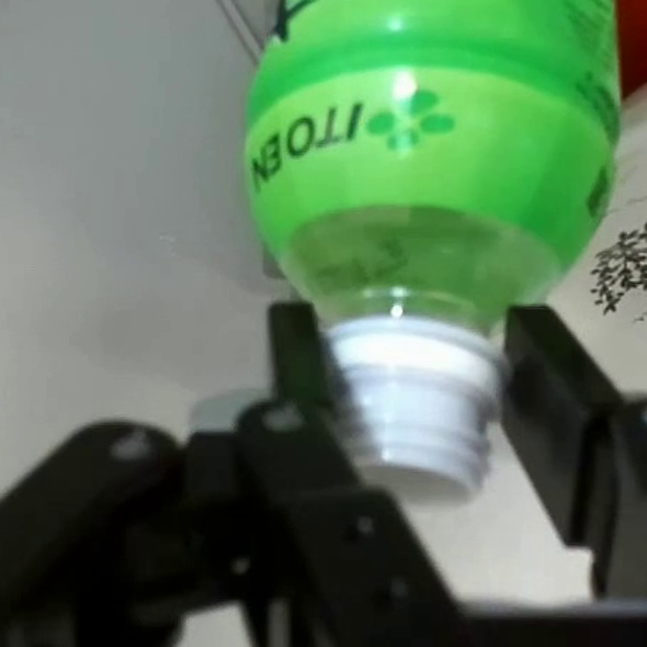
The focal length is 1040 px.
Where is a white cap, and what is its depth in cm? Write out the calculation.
Pixel: (410, 387)
Edge pixels: (413, 317), (413, 499)
Size in pixels = 499 - 317 = 182 px
Physical size ≈ 2.7 cm
Distance from the camera = focal length * physical size / size in pixels = 1040 * 2.7 / 182 = 15.4 cm
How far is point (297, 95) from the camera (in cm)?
17.6
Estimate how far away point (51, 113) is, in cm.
72.8
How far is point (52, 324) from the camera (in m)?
0.685
